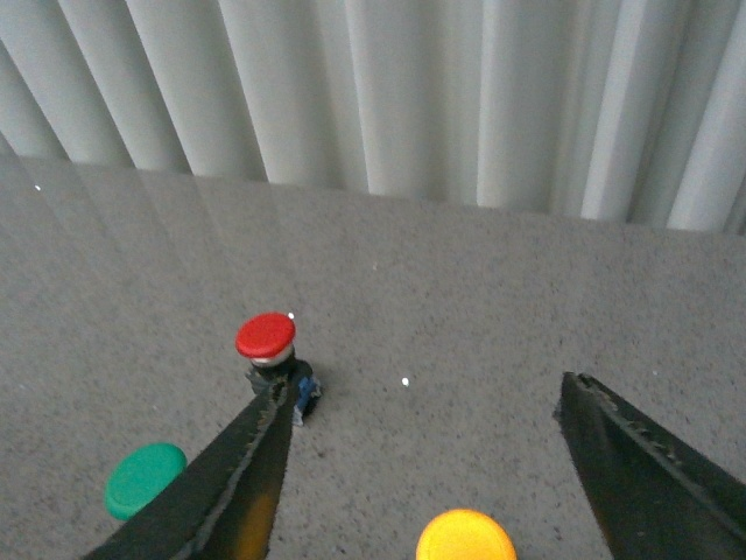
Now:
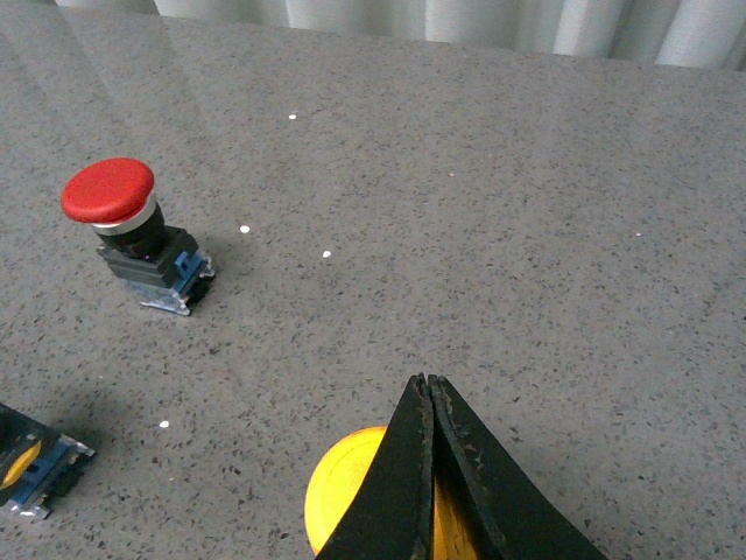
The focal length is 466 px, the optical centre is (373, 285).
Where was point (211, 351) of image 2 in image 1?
[319, 455]
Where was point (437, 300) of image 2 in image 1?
[493, 421]
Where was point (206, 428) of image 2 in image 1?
[318, 515]
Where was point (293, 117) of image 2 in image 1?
[374, 268]
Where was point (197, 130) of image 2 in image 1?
[301, 276]
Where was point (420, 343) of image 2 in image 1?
[480, 456]
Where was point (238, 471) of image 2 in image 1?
[343, 551]
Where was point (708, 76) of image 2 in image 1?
[710, 239]
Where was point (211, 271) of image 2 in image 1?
[318, 391]
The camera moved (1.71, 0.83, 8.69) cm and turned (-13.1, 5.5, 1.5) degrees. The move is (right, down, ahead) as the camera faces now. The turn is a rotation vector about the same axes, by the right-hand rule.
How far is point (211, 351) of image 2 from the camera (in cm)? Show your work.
In image 1: (319, 455)
Lens distortion: small
With the camera's turn undone = (319, 455) rotated by (13.1, -5.5, -1.5) degrees = (280, 345)
Disparity in x = 280 - 211 = 69 px
Pixels from centre = 280 - 373 = -93 px
Depth = (focal length × move right - pixels from centre × move ahead) / disparity = (466 × 1.71 - (-93) × 8.69) / 69 = (796.86 - (-808.17)) / 69 = 1605.03 / 69 = 23.3 cm
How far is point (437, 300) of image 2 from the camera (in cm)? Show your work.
In image 1: (493, 421)
Lens distortion: small
With the camera's turn undone = (493, 421) rotated by (13.1, -5.5, -1.5) degrees = (445, 307)
Disparity in x = 445 - 437 = 8 px, too small to triangulate
Estimated depth ≈ 23.9 cm
